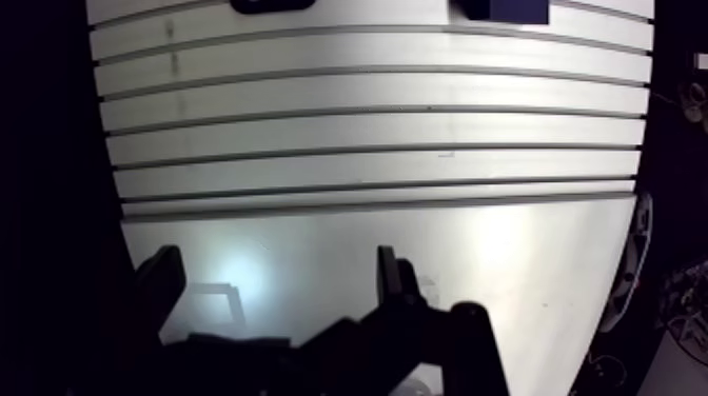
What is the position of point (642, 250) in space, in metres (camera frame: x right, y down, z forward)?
(0.501, 0.071, 0.557)

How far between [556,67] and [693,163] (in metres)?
1.918

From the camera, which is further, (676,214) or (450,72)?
(676,214)

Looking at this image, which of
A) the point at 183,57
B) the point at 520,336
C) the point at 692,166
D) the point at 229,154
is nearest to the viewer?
the point at 183,57

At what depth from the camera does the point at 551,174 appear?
0.526 meters

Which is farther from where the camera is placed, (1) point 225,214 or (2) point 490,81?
(1) point 225,214

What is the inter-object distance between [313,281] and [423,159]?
231mm

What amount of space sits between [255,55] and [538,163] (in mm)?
402

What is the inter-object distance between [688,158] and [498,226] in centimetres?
188.7

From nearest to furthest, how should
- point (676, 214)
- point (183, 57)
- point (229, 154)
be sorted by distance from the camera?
1. point (183, 57)
2. point (229, 154)
3. point (676, 214)

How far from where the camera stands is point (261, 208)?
532mm

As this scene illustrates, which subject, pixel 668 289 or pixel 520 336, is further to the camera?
pixel 668 289

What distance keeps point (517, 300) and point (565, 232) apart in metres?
0.136

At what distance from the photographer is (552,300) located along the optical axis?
0.609 metres

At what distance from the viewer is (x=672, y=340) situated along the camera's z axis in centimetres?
184.4

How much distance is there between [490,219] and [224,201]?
0.366m

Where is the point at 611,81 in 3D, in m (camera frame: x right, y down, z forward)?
(0.379, -0.185, 0.474)

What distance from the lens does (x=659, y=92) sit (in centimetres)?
142.5

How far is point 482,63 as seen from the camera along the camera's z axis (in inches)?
18.14

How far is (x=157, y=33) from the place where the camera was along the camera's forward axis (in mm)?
428

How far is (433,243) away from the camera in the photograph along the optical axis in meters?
0.556

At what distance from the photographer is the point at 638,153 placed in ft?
1.689

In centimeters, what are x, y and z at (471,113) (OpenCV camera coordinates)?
(15.5, -12.2, 48.9)
